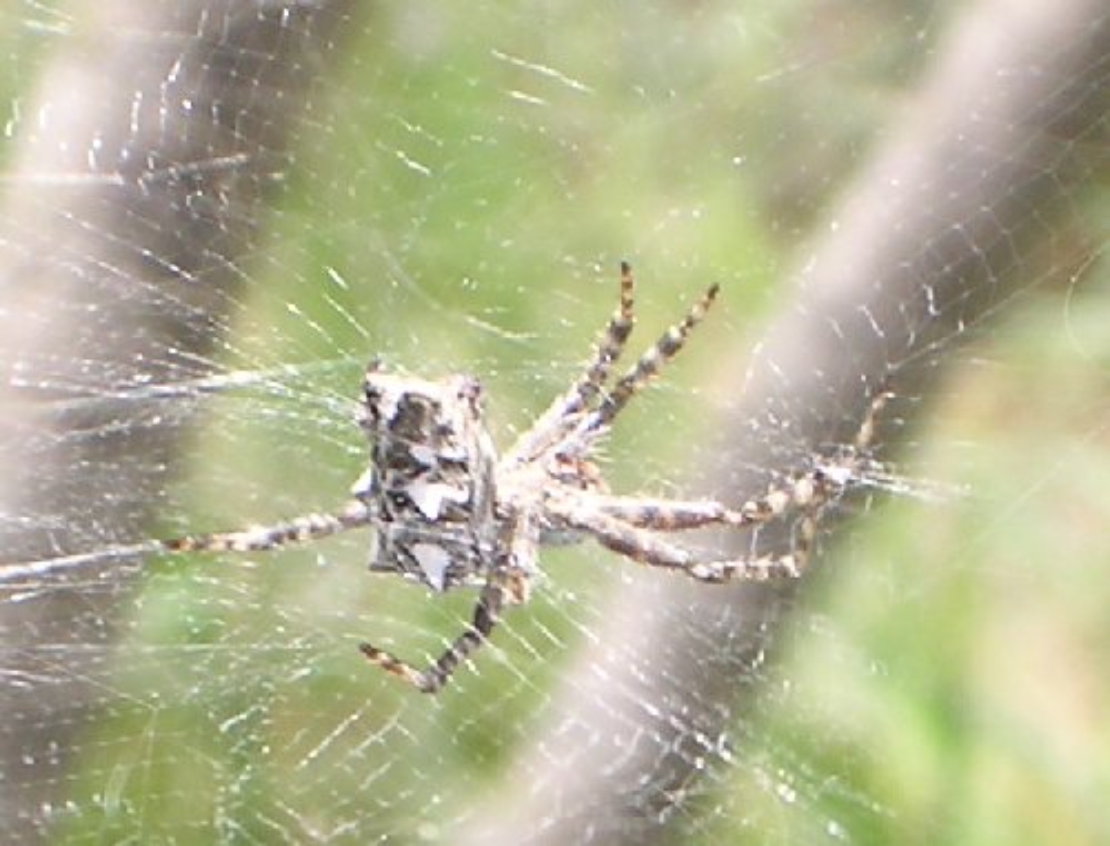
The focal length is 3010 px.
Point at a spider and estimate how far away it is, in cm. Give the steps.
Location: (531, 489)
Endpoints: (158, 542), (871, 462)
Span in the image = √((871 − 158)² + (542 − 462)²) = 717 px
Physical span ≈ 4.0 cm
Depth = focal length × physical span ÷ span in the image = 3010 × 4.0 ÷ 717 = 16.8 cm
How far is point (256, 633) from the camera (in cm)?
18.8
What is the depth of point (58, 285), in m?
0.142
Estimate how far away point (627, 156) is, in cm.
19.4
